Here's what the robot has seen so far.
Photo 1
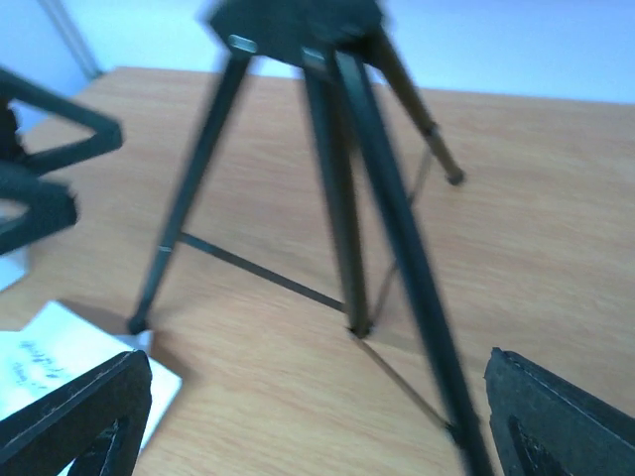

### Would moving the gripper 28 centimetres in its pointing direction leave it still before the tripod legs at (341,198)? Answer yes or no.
no

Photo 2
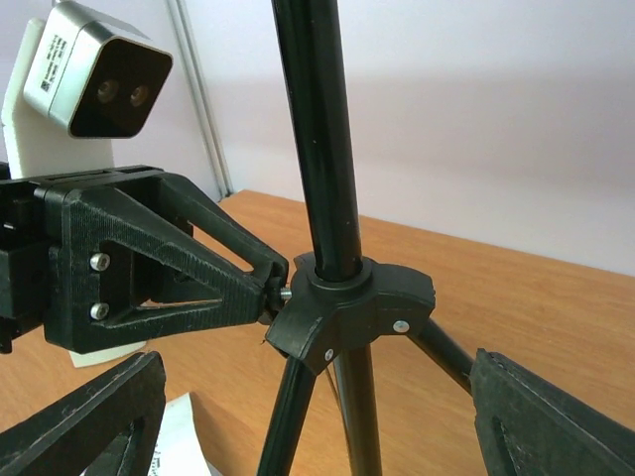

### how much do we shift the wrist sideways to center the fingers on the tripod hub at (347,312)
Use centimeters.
1.1 to the right

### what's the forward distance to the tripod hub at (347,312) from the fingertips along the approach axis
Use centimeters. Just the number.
4.5

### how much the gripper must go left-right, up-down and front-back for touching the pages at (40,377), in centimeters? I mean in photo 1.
22.7 to the left; 17.1 down; 16.1 forward

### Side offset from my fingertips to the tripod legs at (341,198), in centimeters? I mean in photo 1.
1.2 to the right

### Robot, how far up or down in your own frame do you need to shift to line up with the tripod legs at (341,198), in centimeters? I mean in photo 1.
0.2 up

